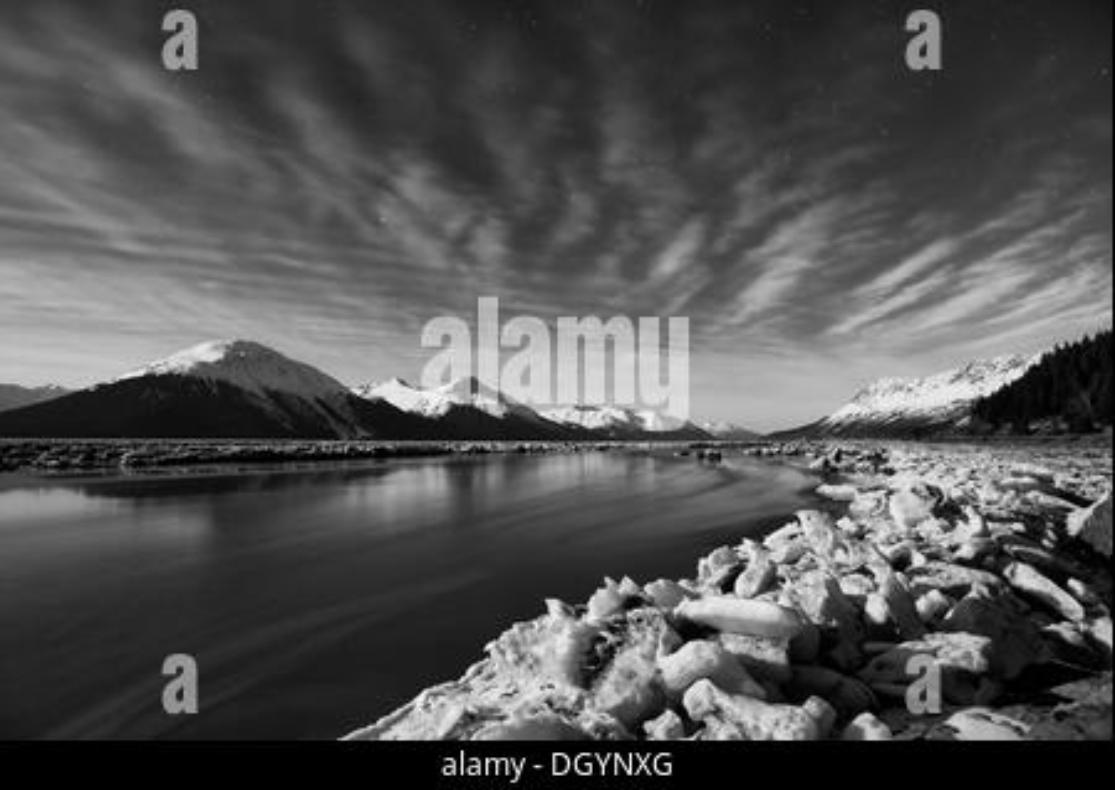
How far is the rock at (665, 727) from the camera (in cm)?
466.0
